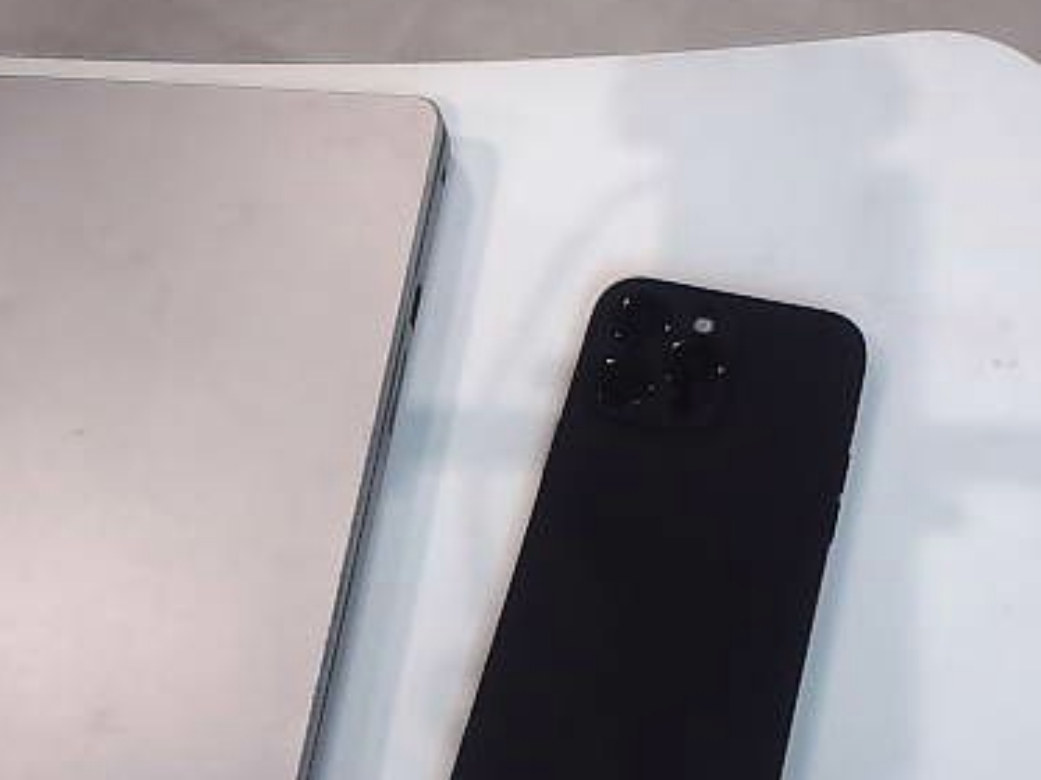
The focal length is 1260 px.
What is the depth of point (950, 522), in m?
0.339
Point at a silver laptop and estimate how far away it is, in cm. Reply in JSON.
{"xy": [79, 324], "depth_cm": 36.7}
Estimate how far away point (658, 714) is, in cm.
31.8
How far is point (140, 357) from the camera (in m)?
0.361
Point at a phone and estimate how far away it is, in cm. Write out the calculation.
Pixel: (630, 717)
Endpoints: (521, 554), (810, 626)
Size in the image = √((810 - 521)² + (626 - 554)²) = 298 px
True size ≈ 7.7 cm
Distance from the camera = focal length · true size / size in the image = 1260 · 7.7 / 298 = 32.6 cm
